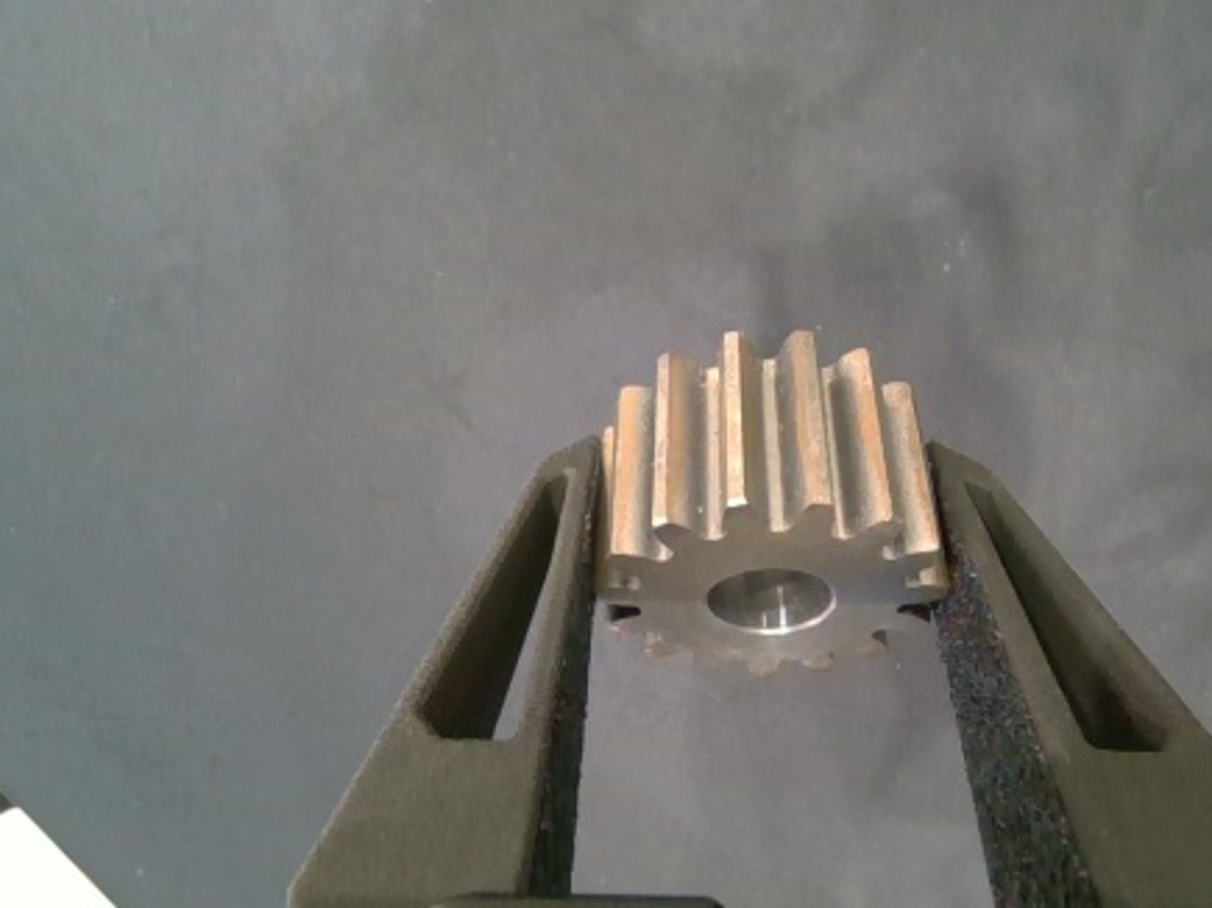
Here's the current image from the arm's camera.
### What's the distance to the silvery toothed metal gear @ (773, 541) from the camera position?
approximately 10.4 centimeters

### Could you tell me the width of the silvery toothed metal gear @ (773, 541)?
approximately 3.9 centimeters

